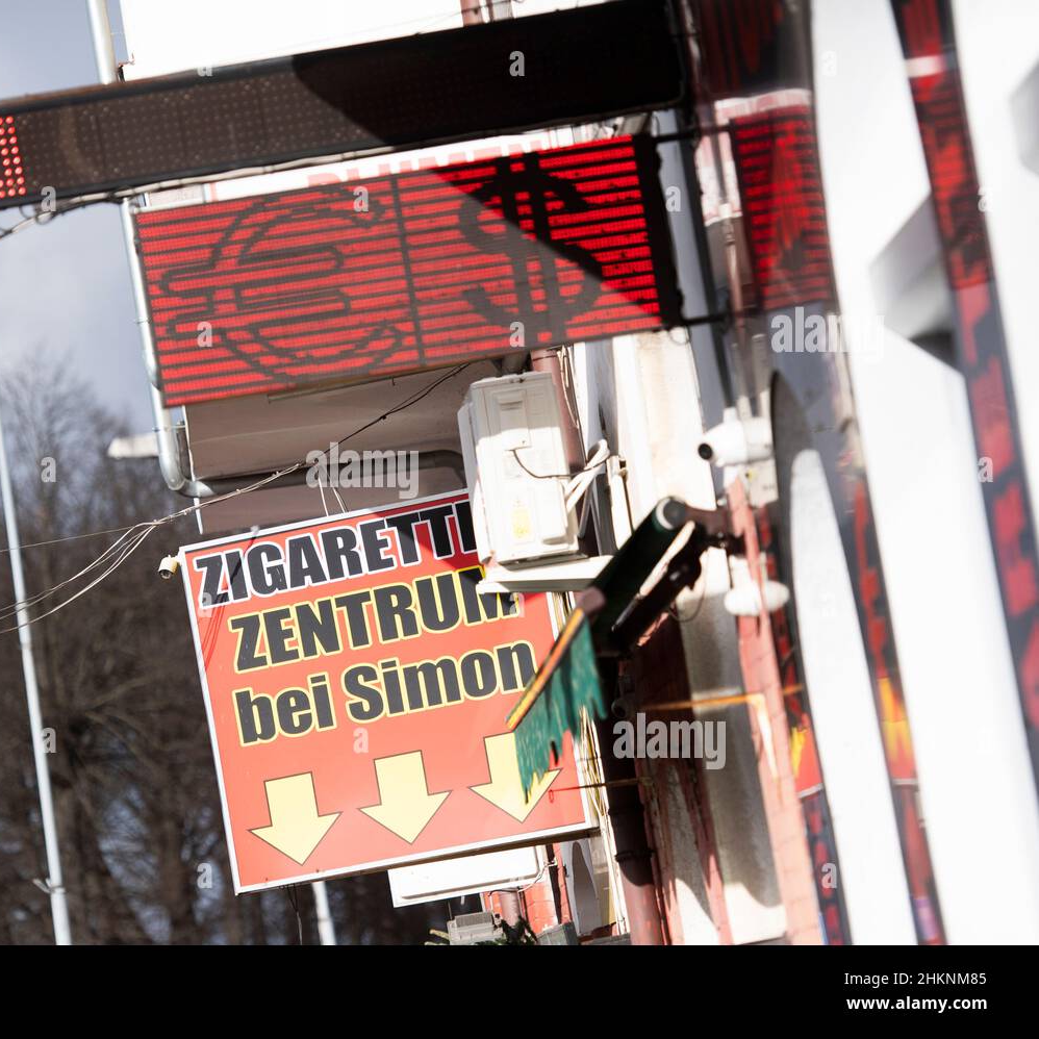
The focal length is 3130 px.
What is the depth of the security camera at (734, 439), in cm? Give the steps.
Edges: (696, 448), (772, 447)
Actual size ≈ 33.9 cm
Size in pixels = sqrt((772 - 696)^2 + (448 - 447)^2) = 76 px
Depth = focal length * actual size / size in pixels = 3130 * 33.9 / 76 = 1396.1 cm
